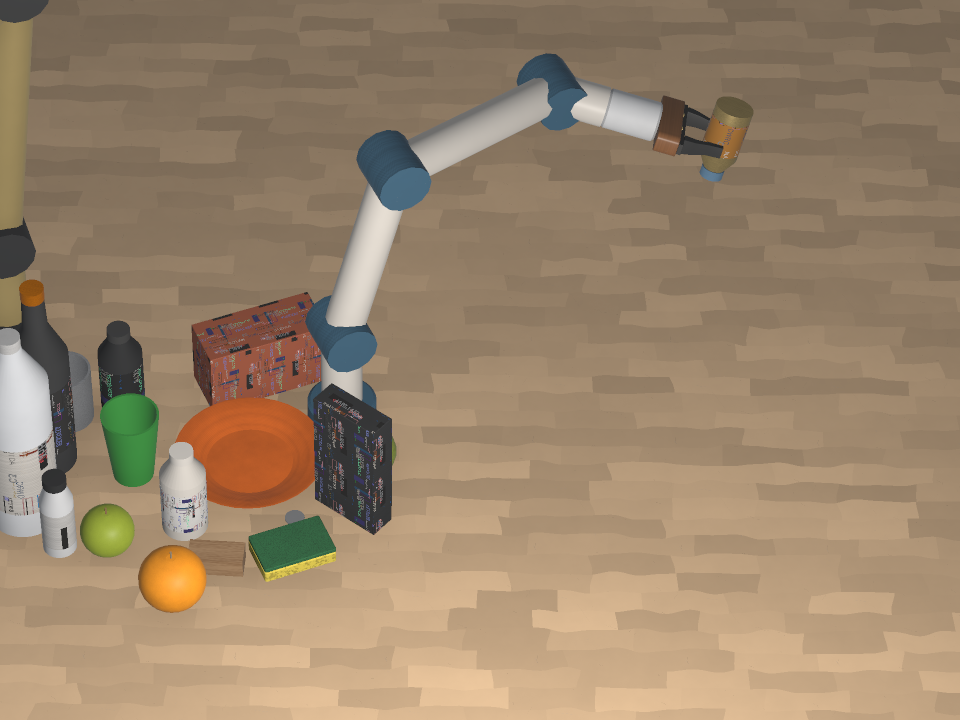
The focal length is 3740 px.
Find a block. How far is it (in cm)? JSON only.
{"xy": [220, 556], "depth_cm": 461.8}
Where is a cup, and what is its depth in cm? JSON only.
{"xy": [131, 437], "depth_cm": 465.2}
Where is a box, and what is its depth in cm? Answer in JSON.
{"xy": [256, 351], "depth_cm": 478.0}
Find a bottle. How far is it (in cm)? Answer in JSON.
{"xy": [726, 135], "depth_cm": 474.4}
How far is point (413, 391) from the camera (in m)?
4.860
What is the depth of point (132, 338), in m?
4.760
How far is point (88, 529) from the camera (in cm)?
461.2
